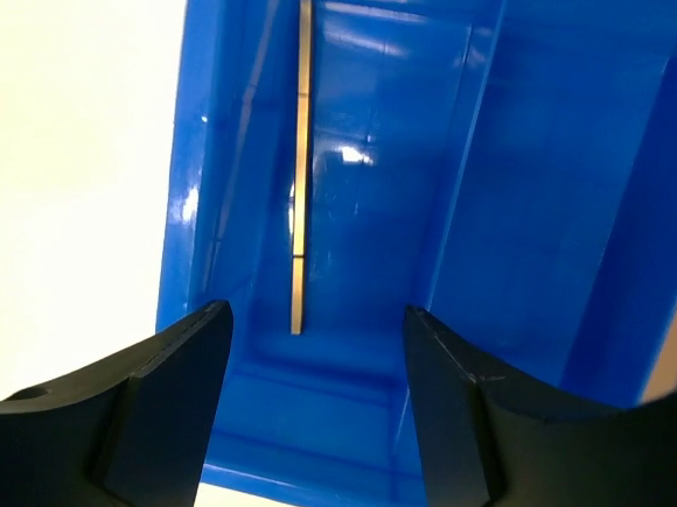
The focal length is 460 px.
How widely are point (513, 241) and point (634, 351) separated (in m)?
0.067

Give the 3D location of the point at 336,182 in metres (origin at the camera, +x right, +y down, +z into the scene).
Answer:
(-0.001, -0.034, 0.218)

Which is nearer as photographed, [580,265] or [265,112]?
[265,112]

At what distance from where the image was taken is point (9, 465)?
0.051 meters

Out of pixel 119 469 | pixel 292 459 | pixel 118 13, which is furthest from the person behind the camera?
pixel 118 13

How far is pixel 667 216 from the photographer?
0.579 feet

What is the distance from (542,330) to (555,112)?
102 millimetres

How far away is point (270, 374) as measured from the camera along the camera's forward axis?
0.238 meters

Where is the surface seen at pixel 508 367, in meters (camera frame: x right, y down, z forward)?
(0.034, 0.023, 0.092)

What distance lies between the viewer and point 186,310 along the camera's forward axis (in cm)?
16.2

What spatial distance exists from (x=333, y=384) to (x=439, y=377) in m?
0.152

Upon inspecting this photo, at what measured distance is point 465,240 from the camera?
219mm

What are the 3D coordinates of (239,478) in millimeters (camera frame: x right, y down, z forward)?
(-40, 91, 181)

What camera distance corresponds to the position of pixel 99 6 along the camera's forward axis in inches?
8.49

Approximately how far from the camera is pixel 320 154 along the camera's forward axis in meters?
0.216

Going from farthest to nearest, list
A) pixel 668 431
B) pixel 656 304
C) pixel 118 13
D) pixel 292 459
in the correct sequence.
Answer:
1. pixel 118 13
2. pixel 292 459
3. pixel 656 304
4. pixel 668 431

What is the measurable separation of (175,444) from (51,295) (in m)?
0.198

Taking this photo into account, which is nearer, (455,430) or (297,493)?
(455,430)

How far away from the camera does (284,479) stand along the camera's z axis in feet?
0.602

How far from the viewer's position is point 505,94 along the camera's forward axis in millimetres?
202

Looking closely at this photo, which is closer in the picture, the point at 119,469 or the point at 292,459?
the point at 119,469

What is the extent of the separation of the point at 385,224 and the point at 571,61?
0.104m

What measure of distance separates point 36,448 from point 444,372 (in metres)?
0.071
